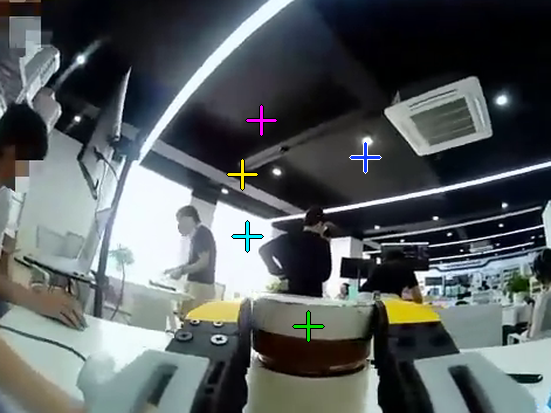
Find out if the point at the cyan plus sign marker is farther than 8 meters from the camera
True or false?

false

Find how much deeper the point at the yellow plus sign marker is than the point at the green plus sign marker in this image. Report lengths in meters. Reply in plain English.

Estimated 4.49 meters.

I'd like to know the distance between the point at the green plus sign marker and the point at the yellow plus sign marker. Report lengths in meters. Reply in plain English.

Best guess: 4.58 meters.

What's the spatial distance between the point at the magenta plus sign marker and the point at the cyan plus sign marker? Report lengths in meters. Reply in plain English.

It's about 3.23 meters.

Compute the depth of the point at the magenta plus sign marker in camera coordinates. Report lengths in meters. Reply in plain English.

Maybe 3.08 meters.

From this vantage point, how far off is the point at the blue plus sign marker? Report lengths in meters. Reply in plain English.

Somewhere near 3.41 meters.

